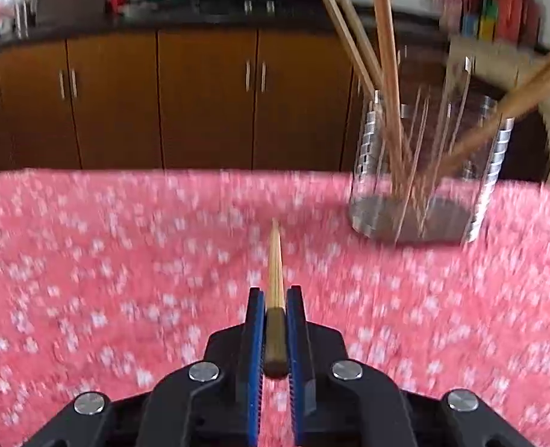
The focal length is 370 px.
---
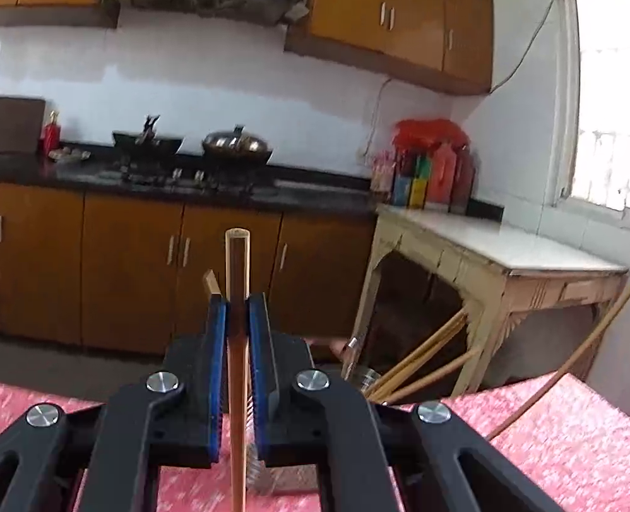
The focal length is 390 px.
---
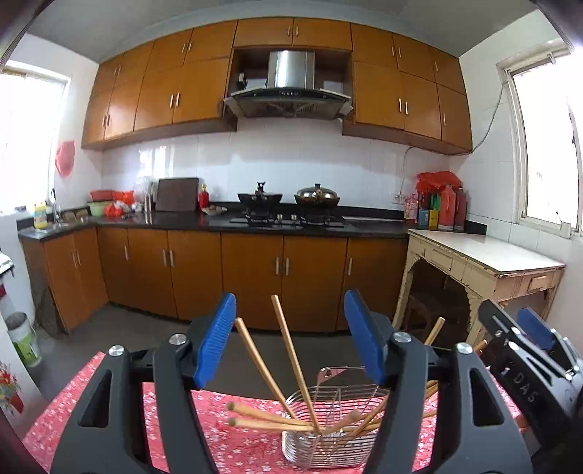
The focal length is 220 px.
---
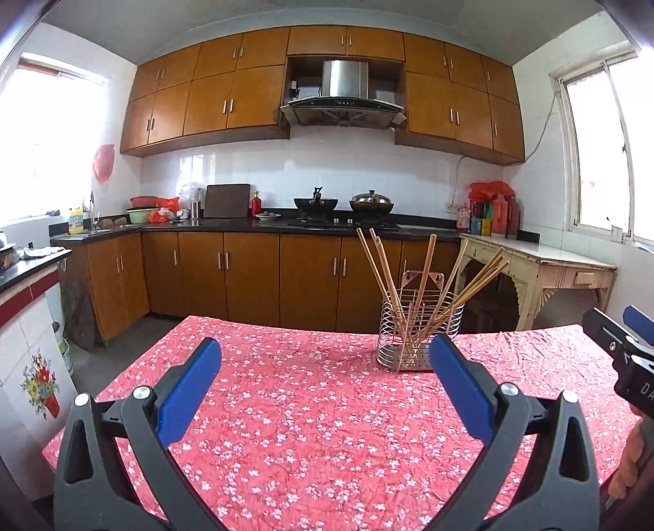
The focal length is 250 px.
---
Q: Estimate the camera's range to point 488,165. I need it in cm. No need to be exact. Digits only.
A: 183
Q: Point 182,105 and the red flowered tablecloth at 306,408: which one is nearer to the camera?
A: red flowered tablecloth at 306,408
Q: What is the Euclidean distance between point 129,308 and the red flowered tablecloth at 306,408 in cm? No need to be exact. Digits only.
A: 177
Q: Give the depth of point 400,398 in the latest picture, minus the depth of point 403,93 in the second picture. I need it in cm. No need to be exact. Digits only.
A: -174
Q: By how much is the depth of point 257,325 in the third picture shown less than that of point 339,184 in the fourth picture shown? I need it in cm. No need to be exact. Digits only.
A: 54
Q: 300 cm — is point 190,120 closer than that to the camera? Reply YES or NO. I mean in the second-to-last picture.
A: YES.
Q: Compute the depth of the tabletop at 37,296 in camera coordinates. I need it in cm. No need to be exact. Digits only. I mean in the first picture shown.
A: 24
